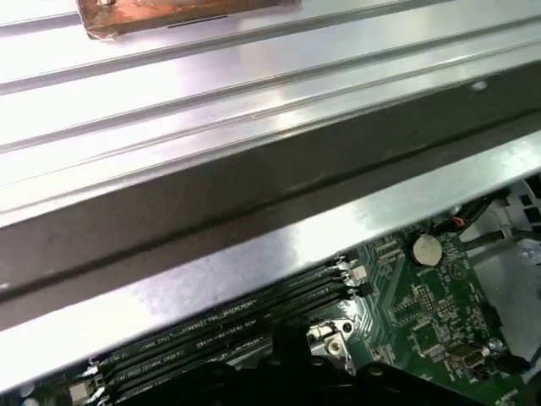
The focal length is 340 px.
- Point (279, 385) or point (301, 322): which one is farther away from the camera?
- point (301, 322)
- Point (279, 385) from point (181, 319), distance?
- 0.066 m
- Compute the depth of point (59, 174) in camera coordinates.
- 0.200 m
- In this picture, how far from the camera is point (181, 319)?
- 0.043 m
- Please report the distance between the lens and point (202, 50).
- 0.233 m
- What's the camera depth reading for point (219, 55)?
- 0.234 m
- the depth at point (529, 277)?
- 0.240 m
